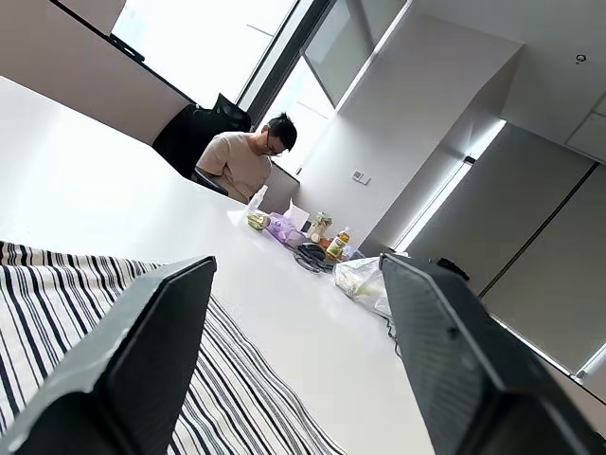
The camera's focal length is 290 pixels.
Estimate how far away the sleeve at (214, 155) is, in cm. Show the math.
Physical size ≈ 13.5 cm
Endpoints: (204, 150), (226, 161)
Size in pixels = √((226 - 204)² + (161 - 150)²) = 25 px
Distance from the camera = focal length × physical size / size in pixels = 290 × 13.5 / 25 = 156.6 cm
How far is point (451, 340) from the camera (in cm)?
6.3
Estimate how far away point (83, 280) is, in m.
0.268
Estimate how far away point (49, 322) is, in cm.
21.3
